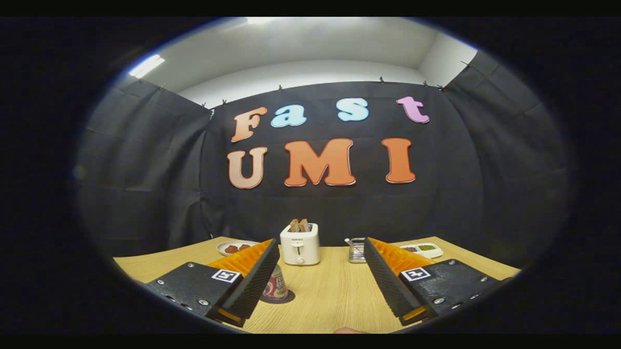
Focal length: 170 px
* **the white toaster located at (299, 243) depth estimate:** 0.509 m
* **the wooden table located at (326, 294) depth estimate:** 0.319 m
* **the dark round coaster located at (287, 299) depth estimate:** 0.297 m
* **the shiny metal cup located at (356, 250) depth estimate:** 0.554 m
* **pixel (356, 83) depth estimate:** 0.931 m
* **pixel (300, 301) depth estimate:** 0.290 m
